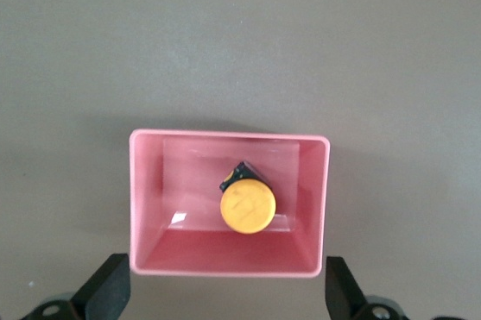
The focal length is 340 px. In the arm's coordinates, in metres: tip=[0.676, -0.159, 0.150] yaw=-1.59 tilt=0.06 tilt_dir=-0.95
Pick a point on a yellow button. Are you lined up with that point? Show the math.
Yellow button: pixel (247, 206)
Spot straight below the gripper: (231, 219)
Gap right in the picture ≈ 0.011 m
Gap up in the picture ≈ 0.010 m
Picture right, in the arm's axes = (cos(yaw), sin(yaw)) = (cos(-1.59), sin(-1.59)) = (-0.019, -1.000)
Picture up, in the arm's axes = (-sin(yaw), cos(yaw)) = (1.000, -0.019)
Move = gap right × picture right + gap up × picture up = 0.011 × (-0.019, -1.000) + 0.010 × (1.000, -0.019) = (0.010, -0.011) m
New position = tip + move = (0.676, -0.159) + (0.010, -0.011) = (0.686, -0.170) m
Distance to move = √(0.010² + (-0.011)²) = 0.015 m
Lined up (within 0.02 m)? 0.015 < 0.02, so yes
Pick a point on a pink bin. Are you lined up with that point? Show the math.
Pink bin: pixel (182, 236)
Spot straight below the gripper: (231, 219)
Gap right in the picture ≈ -0.046 m
Gap up in the picture ≈ -0.036 m
Picture right, in the arm's axes = (cos(yaw), sin(yaw)) = (cos(-1.59), sin(-1.59)) = (-0.019, -1.000)
Picture up, in the arm's axes = (-sin(yaw), cos(yaw)) = (1.000, -0.019)
Move = gap right × picture right + gap up × picture up = -0.046 × (-0.019, -1.000) + (-0.036) × (1.000, -0.019) = (-0.035, 0.047) m
New position = tip + move = (0.676, -0.159) + (-0.035, 0.047) = (0.641, -0.112) m
Distance to move = √((-0.035)² + 0.047²) = 0.059 m
Lined up (within 0.02 m)? 0.059 ≥ 0.02, so no
